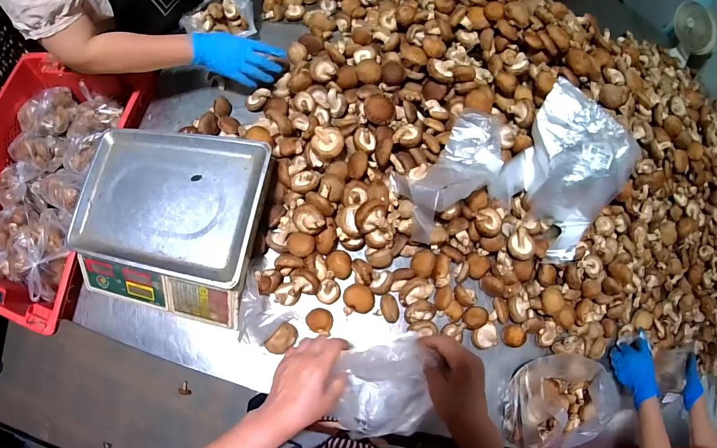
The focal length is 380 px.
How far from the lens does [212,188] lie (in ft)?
1.934

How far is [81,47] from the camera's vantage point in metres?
0.481

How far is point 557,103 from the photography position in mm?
608

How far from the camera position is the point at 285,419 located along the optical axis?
0.389 m

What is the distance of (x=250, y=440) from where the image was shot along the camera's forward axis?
36.5 centimetres

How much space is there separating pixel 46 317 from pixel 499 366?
2.919 ft

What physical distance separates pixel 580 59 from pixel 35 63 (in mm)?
1218

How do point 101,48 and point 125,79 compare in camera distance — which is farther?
point 125,79

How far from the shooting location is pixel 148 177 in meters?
0.587

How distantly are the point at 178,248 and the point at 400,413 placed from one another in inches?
16.62

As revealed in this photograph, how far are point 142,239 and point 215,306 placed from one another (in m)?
0.168

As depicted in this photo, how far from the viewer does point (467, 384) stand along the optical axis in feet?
1.288

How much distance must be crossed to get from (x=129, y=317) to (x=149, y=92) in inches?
19.57

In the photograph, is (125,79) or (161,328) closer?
(161,328)

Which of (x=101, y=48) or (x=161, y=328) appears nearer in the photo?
(x=101, y=48)

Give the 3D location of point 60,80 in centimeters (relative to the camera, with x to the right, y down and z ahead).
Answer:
(-71.6, -40.5, 68.6)

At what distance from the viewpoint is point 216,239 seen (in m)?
0.563

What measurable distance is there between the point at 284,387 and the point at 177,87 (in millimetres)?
755

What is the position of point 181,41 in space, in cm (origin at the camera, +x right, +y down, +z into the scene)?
(-30.6, -35.2, 58.9)

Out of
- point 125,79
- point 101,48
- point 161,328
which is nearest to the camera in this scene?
point 101,48

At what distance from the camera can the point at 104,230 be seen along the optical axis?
0.546 m

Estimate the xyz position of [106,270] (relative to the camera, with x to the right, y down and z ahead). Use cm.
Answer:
(-46.4, 7.6, 58.4)

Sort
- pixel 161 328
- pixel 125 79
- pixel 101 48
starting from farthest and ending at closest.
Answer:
pixel 125 79, pixel 161 328, pixel 101 48
